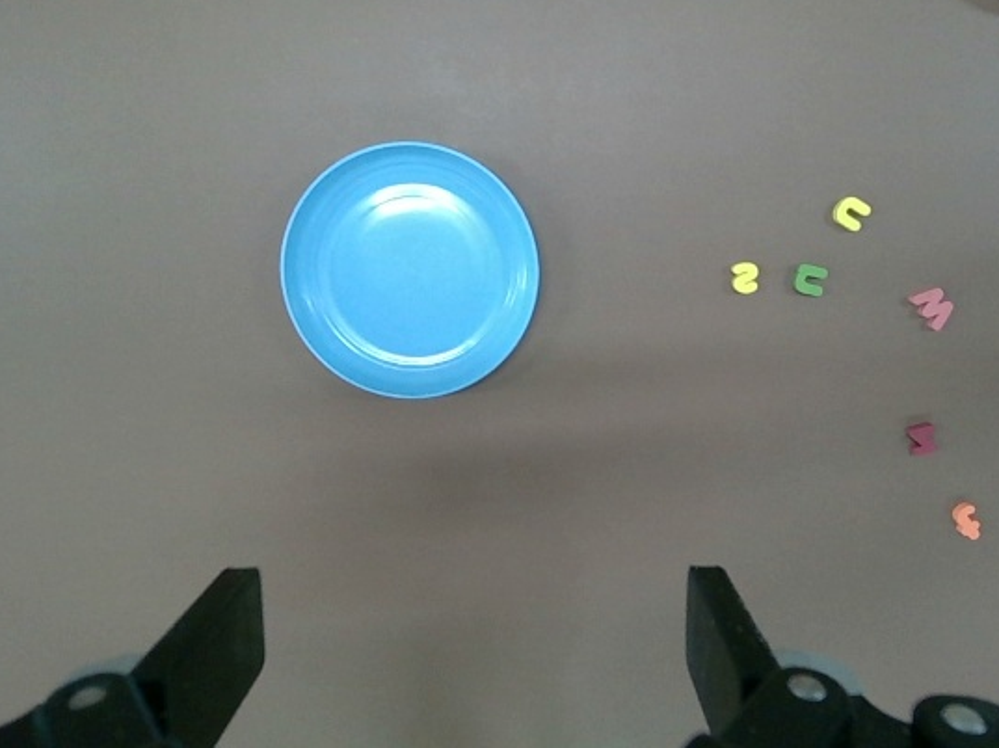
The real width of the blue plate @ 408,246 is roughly 19.7 centimeters.
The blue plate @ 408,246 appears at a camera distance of 56.6 centimeters.
